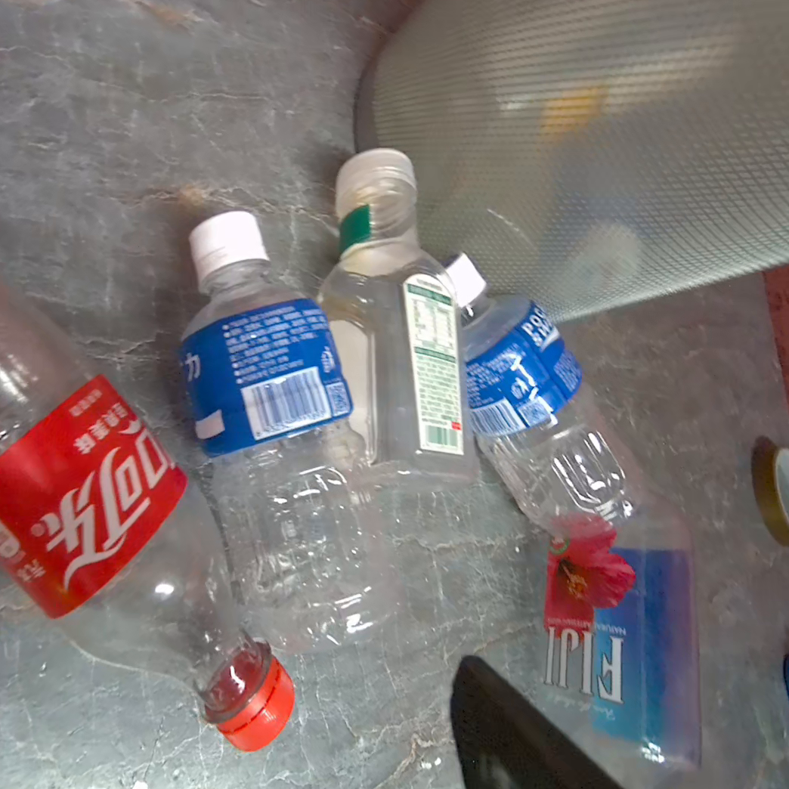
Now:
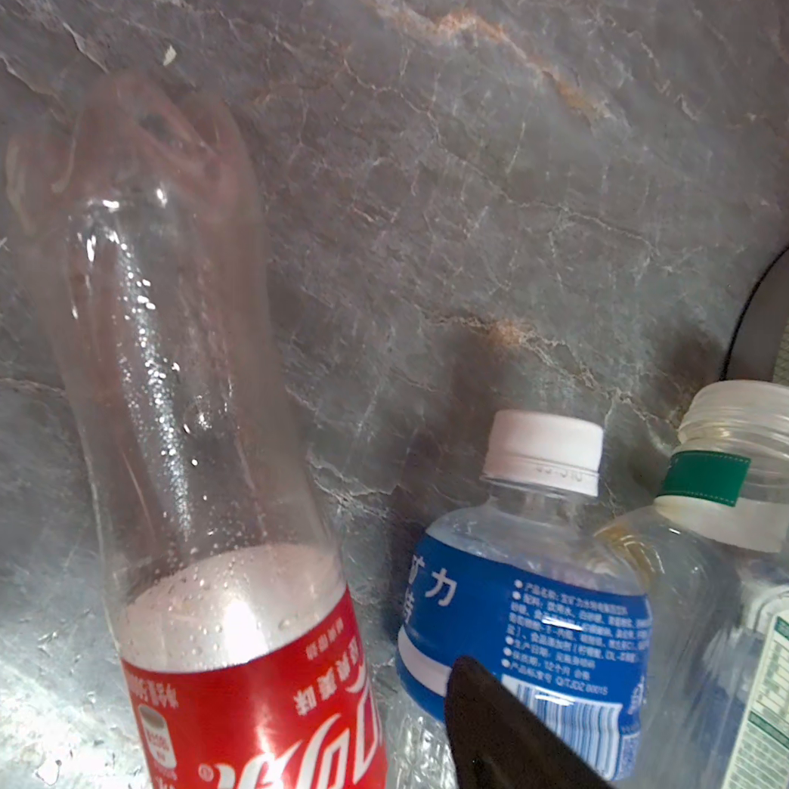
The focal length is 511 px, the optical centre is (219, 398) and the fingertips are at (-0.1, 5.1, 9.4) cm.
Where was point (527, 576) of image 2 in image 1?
[229, 319]
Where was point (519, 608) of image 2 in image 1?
[232, 341]
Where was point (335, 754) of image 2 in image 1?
[126, 472]
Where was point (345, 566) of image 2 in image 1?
[139, 401]
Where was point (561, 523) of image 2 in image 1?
[248, 283]
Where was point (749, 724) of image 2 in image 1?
[417, 354]
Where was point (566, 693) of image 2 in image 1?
[279, 376]
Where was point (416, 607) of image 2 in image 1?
[192, 396]
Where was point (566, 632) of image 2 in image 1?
[263, 338]
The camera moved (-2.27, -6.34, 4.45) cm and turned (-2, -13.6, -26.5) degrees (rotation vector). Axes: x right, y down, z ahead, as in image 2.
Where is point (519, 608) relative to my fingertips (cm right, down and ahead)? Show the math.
Same point in image 1: (232, 341)
Lens distortion: small
Corrected for the turn = (232, 341) rotated by (2, 13.6, 26.5) degrees = (382, 362)
Shift in y = 362 - 608 = -246 px
Pixels from centre = 362 - 398 = -36 px
Depth = (focal length * move down - pixels from centre * move ahead) / shift = (511 * (-6.34) - (-36) * 4.45) / (-246) = (-3239.74 - (-160.2)) / (-246) = -3079.54 / (-246) = 12.5 cm
Right of the camera ≈ 7.4 cm
Down from the camera ≈ 4.8 cm
From the fingertips = (right, down, depth) - fingertips = (7.4, 4.8, 12.5) - (-0.1, 5.1, 9.4) = (7.5, -0.3, 3.1) cm
Between the fingers? no
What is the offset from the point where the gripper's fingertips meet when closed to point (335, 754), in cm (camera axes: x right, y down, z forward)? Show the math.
Same point in image 1: (126, 472)
Lens distortion: small
Corrected for the turn = (126, 472) rotated by (2, 13.6, 26.5) degrees = (226, 432)
Shift in y = 432 - 754 = -322 px
Pixels from centre = 432 - 398 = 34 px
Depth = (focal length * move down - pixels from centre * move ahead) / shift = (511 * (-6.34) - 34 * 4.45) / (-322) = (-3239.74 - 151.3) / (-322) = -3391.04 / (-322) = 10.5 cm
Right of the camera ≈ 2.4 cm
Down from the camera ≈ 6.9 cm
From the fingertips = (right, down, depth) - fingertips = (2.4, 6.9, 10.5) - (-0.1, 5.1, 9.4) = (2.5, 1.8, 1.1) cm
Between the fingers? no
